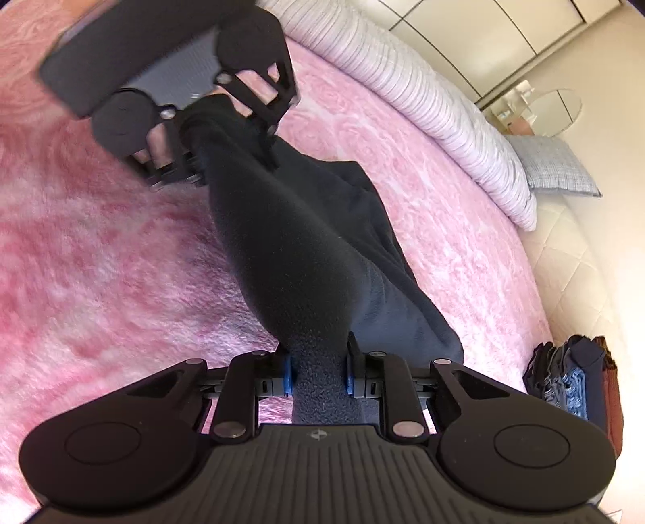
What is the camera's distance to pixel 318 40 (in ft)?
1.88

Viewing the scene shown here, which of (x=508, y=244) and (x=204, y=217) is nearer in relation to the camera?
(x=204, y=217)

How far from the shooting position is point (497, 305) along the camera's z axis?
532mm

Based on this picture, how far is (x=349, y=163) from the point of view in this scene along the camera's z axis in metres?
0.36

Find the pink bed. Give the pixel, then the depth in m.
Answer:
[101, 258], 0.156 m

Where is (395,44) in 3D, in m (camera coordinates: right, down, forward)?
(0.238, -0.713, 0.675)

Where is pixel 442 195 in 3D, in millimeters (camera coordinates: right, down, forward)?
(277, -182, 593)

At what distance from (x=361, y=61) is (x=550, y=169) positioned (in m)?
0.87

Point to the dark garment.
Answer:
(298,258)

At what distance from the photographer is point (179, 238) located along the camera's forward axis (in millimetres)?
199

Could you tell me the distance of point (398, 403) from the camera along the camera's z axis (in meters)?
0.07

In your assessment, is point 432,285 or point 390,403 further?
point 432,285

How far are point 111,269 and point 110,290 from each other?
0.049 feet

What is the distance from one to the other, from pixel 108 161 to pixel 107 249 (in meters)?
0.09

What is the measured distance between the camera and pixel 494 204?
0.89 m

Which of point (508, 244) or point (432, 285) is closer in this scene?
point (432, 285)

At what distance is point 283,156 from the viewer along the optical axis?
11.36 inches

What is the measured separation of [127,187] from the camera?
18.8cm

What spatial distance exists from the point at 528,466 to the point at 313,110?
0.50 meters
